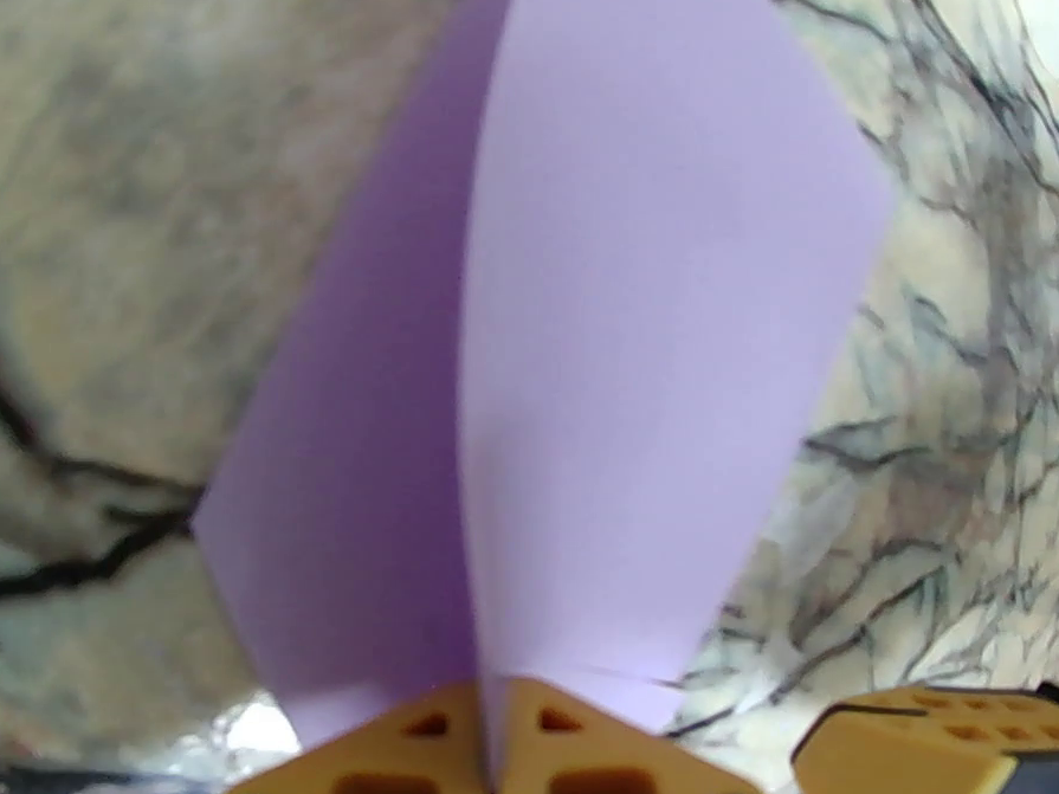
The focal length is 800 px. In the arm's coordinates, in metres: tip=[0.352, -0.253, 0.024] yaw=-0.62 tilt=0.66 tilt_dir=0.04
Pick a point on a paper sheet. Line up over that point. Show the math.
Paper sheet: at (633, 211)
Where the gripper would land: (396, 641)
Error right in the picture: about 0.039 m
Error up in the picture: about 0.060 m
Picture right, in the arm's axes = (cos(yaw), sin(yaw)) = (cos(-0.62), sin(-0.62)) = (0.814, -0.581)
Picture up, in the arm's axes = (-sin(yaw), cos(yaw)) = (0.581, 0.814)
Move = error right * picture right + error up * picture up = 0.039 * (0.814, -0.581) + 0.060 * (0.581, 0.814) = (0.067, 0.026) m
Target = tip + move = (0.352, -0.253) + (0.067, 0.026) = (0.419, -0.227) m
Length of the move = sqrt(0.067^2 + 0.026^2) = 0.072 m
Lined up already (within 0.02 m)? 0.072 >= 0.02, so no
